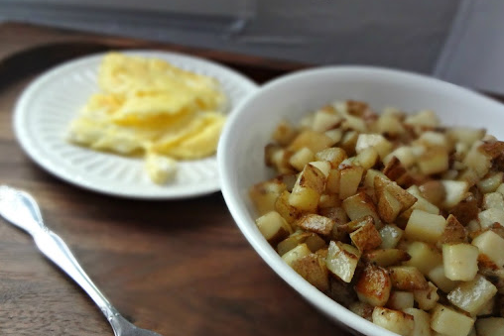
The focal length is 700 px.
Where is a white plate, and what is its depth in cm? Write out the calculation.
Pixel: (98, 166)
Endpoints: (13, 122), (215, 158)
Apparent size = √((215 - 13)² + (158 - 122)²) = 205 px
Actual size ≈ 14.0 cm
Distance = focal length × actual size / apparent size = 700 × 14.0 / 205 = 47.8 cm
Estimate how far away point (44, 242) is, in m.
0.391
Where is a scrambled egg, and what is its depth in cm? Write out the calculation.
Pixel: (152, 110)
Endpoints: (82, 108), (223, 116)
Apparent size = √((223 - 82)² + (116 - 108)²) = 141 px
Actual size ≈ 10.3 cm
Distance = focal length × actual size / apparent size = 700 × 10.3 / 141 = 51.1 cm
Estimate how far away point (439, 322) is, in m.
0.326
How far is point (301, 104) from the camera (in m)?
0.447
